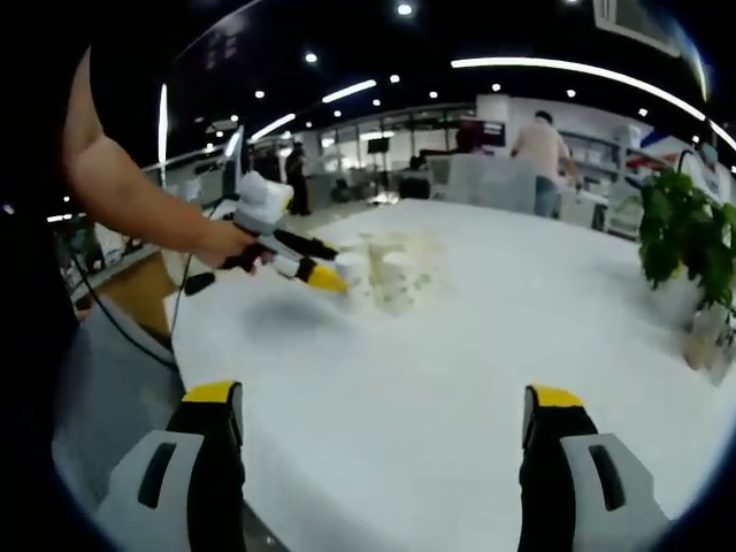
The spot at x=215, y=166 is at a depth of 4.686 m.
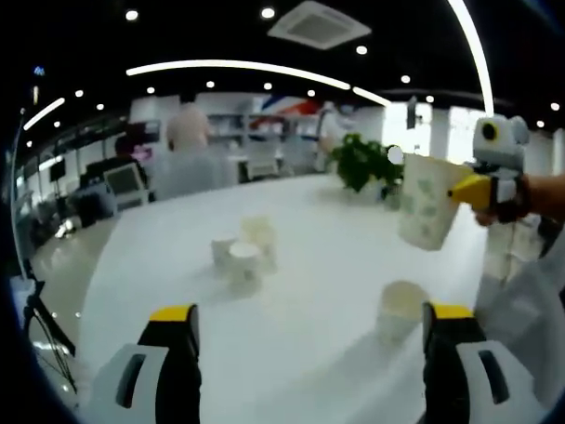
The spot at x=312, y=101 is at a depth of 5.837 m.
